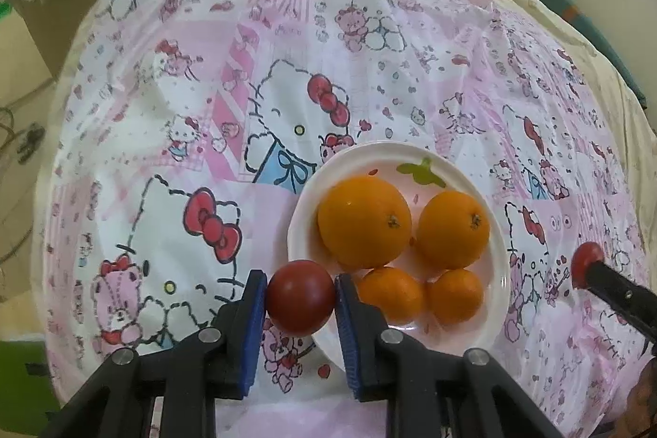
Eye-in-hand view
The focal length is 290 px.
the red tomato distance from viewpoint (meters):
0.107
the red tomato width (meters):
0.030
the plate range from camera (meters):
0.182
